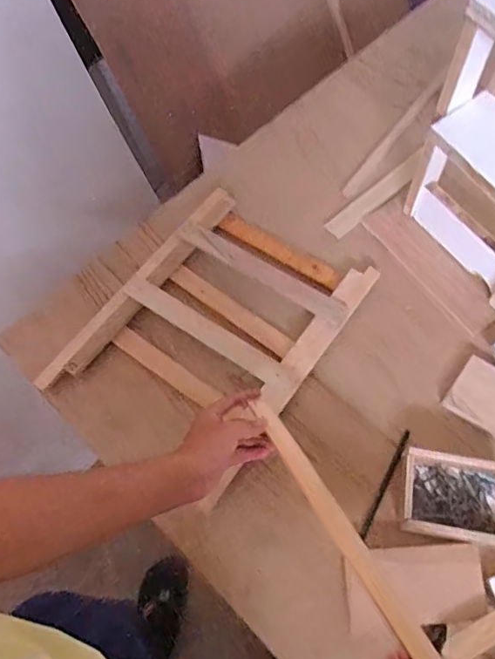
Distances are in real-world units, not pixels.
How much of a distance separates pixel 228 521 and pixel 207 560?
0.052 meters

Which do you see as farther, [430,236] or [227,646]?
[430,236]

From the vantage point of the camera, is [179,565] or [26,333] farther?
[26,333]

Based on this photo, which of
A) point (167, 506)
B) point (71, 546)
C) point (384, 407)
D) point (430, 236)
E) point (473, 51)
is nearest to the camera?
point (71, 546)

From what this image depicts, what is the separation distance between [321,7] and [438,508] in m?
1.438

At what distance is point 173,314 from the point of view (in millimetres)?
752

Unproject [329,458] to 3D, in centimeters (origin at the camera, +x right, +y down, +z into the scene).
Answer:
(11.0, 17.1, 67.5)

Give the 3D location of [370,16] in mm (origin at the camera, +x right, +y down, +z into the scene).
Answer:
(451, -1145, 1853)

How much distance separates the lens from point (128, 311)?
29.68 inches

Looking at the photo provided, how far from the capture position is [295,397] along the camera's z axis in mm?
707

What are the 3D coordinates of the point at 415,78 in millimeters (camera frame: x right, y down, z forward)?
(332, -496, 1003)

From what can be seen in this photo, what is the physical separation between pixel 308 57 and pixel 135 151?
66.6cm

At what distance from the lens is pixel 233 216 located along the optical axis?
0.847m

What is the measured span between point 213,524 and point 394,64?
3.062 ft

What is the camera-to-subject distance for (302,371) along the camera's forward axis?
72.0 centimetres

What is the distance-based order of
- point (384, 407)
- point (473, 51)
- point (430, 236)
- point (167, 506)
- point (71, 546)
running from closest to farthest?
point (71, 546), point (167, 506), point (473, 51), point (384, 407), point (430, 236)

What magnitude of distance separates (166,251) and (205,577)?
46.7 centimetres

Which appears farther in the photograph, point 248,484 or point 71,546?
point 248,484

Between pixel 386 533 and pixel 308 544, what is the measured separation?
0.097 metres

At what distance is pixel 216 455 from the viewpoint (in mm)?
517

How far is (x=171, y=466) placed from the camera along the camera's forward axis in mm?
492

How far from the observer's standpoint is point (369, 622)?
0.588m

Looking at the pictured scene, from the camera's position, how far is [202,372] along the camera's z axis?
2.417 feet
